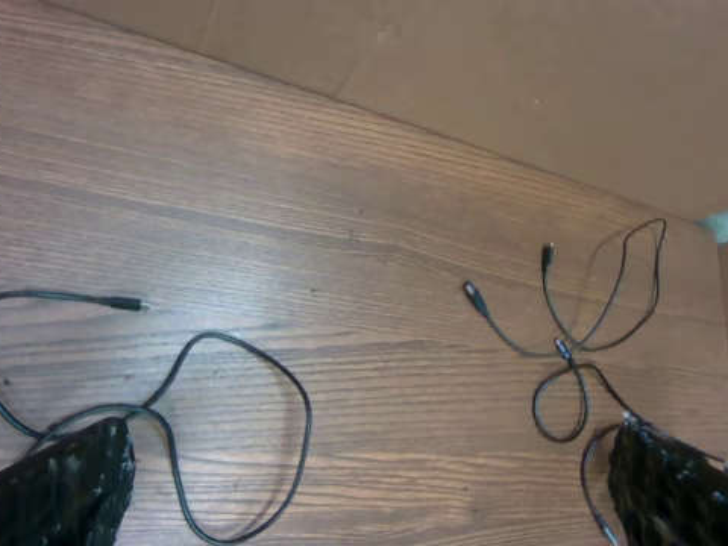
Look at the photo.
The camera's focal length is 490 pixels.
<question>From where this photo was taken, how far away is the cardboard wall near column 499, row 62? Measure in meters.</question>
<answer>0.483 m</answer>
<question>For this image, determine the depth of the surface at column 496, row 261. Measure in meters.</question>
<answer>0.617 m</answer>
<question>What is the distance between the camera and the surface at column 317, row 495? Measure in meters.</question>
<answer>0.464 m</answer>
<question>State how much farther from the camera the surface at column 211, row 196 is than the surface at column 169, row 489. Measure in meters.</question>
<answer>0.063 m</answer>
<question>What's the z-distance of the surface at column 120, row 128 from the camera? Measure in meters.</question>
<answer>0.450 m</answer>
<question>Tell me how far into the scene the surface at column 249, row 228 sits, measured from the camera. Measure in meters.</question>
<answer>0.486 m</answer>
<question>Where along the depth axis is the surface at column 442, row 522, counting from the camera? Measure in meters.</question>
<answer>0.515 m</answer>
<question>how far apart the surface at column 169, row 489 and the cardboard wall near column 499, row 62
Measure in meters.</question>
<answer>0.493 m</answer>
